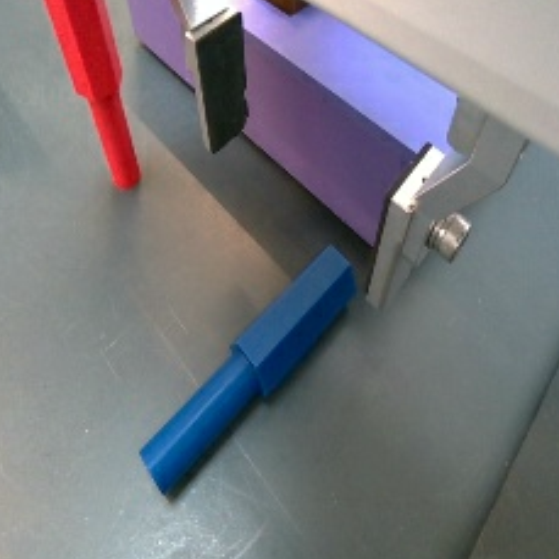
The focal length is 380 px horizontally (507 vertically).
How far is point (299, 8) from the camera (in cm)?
19.3
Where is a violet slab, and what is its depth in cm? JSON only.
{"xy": [338, 115], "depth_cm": 16.8}
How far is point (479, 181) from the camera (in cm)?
9.3
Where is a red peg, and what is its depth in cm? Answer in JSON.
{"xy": [89, 76], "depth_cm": 16.4}
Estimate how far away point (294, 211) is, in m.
0.206
